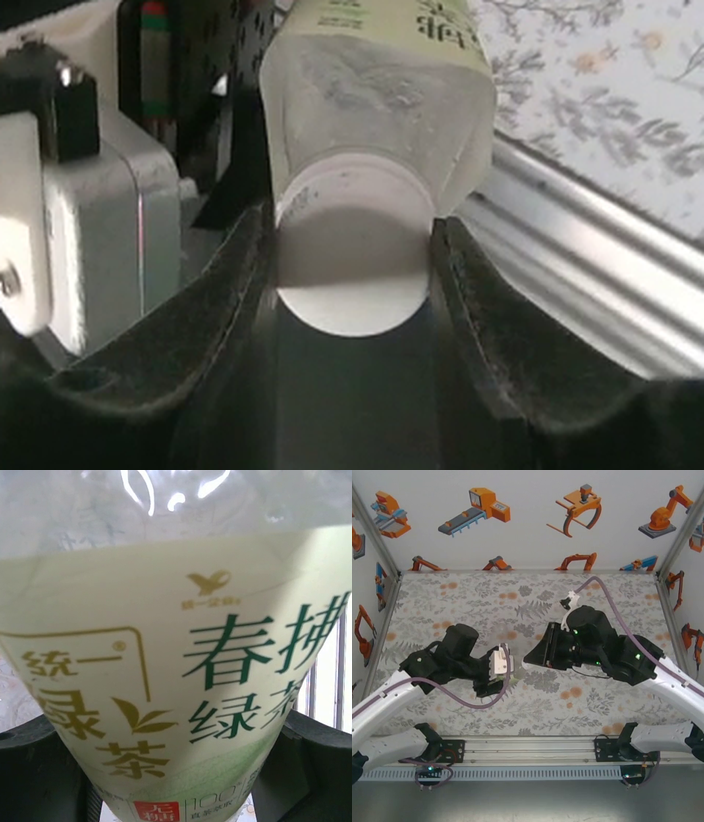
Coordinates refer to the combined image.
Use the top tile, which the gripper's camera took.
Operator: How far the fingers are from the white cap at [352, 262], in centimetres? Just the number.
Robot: 0.9
